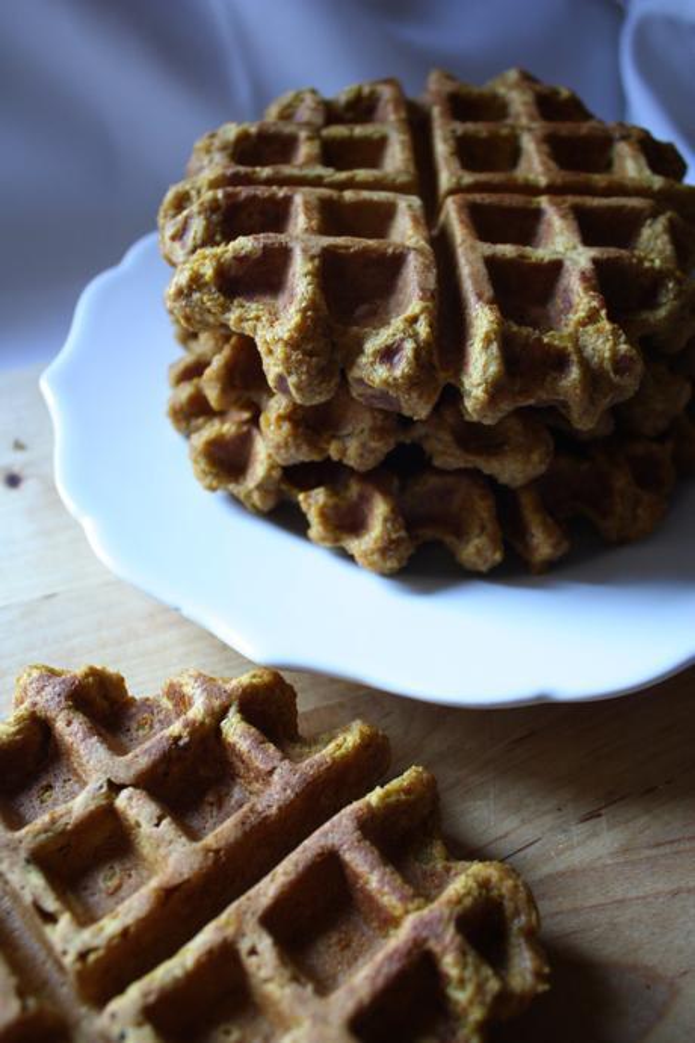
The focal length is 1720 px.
1. Along the viewing direction, how far away is the waffle at x=493, y=511?
[A] 553 mm
[B] 1835 mm
[C] 1230 mm
[D] 825 mm
A
2. From where this photo was taken, how far away is the golden brown waffle at x=444, y=482?
[A] 558 mm
[B] 832 mm
A
3. Could you tell me how long the golden brown waffle at x=444, y=482 is in the real world?
[A] 71 mm
[B] 154 mm
B
